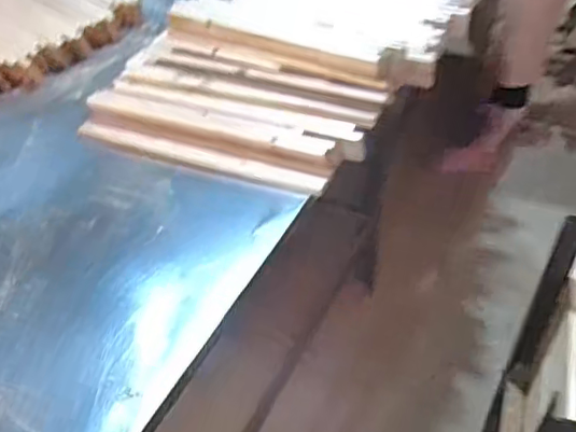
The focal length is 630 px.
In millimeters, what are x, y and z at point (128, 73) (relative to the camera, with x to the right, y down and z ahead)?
(-307, -274, 1207)

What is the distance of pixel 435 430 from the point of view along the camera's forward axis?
4.611 ft

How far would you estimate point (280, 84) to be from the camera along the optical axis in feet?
3.668

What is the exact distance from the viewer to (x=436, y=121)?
1924 millimetres

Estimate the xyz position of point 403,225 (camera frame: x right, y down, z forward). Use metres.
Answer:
(0.363, 0.030, 1.984)

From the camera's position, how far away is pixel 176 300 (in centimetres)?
88.0

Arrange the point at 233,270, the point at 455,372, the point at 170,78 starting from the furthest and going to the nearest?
the point at 455,372 > the point at 170,78 > the point at 233,270

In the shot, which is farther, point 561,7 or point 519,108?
point 519,108

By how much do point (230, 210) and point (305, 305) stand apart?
0.553m

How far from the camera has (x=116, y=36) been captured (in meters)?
1.475

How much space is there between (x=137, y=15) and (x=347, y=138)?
0.739m

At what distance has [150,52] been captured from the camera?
1.275 metres

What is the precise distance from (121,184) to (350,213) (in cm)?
63.8

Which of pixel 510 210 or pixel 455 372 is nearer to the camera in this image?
pixel 455 372

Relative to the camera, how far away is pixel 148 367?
2.608ft

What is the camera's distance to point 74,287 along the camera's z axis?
916 mm

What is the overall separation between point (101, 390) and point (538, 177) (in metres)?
1.858

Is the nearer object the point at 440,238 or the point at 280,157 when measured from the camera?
the point at 280,157

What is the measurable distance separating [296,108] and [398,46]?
23.5cm

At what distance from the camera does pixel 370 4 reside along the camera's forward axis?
1392 millimetres

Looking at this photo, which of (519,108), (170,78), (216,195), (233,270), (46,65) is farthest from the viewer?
(519,108)

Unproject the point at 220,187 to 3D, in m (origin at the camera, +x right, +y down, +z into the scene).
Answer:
(-0.113, -0.047, 1.043)

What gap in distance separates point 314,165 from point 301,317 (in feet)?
1.829
